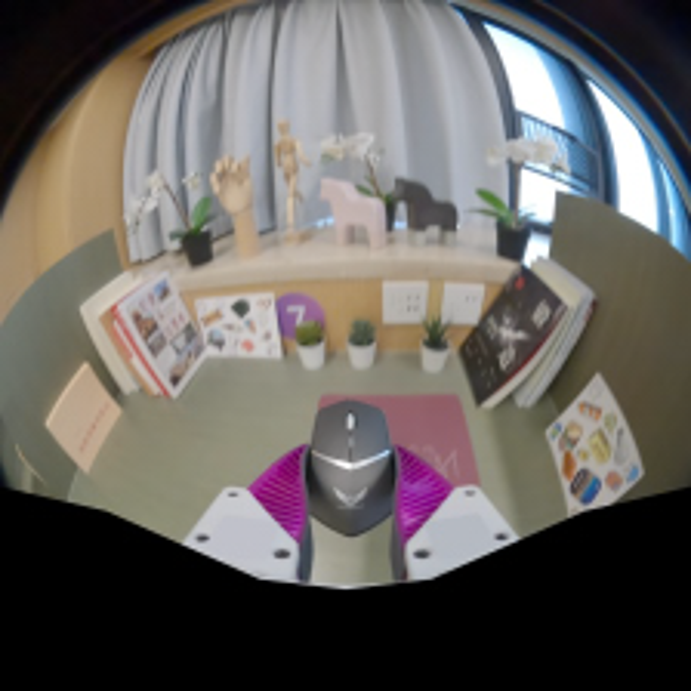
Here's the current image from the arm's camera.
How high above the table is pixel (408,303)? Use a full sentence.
Measured up from the table, pixel (408,303) is at 5 inches.

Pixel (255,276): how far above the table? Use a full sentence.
Measured up from the table, pixel (255,276) is at 7 inches.

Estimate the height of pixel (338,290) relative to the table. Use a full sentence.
Relative to the table, the height of pixel (338,290) is 6 inches.

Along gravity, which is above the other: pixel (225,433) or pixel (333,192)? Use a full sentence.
Of pixel (225,433) and pixel (333,192), pixel (333,192) is higher.

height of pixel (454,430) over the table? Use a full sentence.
Relative to the table, the height of pixel (454,430) is 0 inches.

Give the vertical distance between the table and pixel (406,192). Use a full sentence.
Measured up from the table, pixel (406,192) is at 13 inches.

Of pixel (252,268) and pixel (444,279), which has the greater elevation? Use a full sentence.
The one that's higher is pixel (252,268).

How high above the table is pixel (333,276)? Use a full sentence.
Relative to the table, the height of pixel (333,276) is 7 inches.

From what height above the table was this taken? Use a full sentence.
The lens's height over the table is 15 inches.

